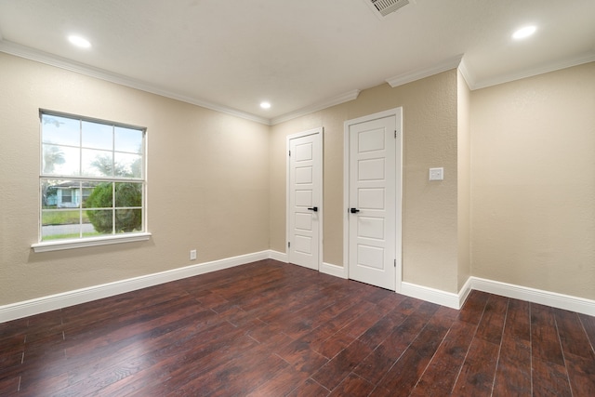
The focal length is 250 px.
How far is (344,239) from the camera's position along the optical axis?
141 inches

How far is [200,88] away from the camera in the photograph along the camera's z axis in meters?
3.38

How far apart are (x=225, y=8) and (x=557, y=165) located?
3.65 m

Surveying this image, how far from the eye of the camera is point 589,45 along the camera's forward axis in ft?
7.77

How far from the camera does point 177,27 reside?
217cm

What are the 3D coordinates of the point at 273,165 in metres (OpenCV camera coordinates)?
(-0.45, -0.64, 4.68)

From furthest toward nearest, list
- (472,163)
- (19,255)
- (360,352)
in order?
(472,163) > (19,255) > (360,352)

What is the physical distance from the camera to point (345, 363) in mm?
1779

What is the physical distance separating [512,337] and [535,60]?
280 centimetres

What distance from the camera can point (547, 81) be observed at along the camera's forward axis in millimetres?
2717

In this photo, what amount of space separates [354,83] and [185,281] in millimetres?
3561

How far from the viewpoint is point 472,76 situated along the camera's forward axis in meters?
2.96

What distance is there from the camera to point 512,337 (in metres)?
2.12

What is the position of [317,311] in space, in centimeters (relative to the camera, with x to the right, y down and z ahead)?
(21, 118, 256)

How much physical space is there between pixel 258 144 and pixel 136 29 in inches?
101

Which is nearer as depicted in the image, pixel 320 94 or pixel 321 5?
pixel 321 5

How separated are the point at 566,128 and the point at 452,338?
2.54 metres

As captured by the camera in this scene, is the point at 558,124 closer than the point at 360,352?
No

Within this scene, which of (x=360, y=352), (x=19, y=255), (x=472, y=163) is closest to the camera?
(x=360, y=352)

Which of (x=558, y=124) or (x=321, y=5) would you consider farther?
(x=558, y=124)

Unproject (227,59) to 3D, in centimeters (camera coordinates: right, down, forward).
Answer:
(-77, -152, 269)

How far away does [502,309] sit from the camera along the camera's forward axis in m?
2.63

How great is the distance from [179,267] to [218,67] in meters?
2.72
